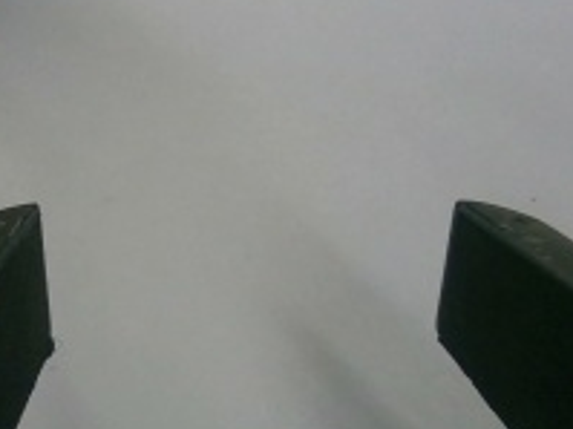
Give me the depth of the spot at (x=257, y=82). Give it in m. 0.226 metres
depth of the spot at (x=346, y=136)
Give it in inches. 8.0 inches
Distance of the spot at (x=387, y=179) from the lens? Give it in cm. 19.0 centimetres
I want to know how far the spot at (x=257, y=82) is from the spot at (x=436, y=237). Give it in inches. 3.5 inches
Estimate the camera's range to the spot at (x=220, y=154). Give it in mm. 210 millimetres
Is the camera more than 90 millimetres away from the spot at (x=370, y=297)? yes
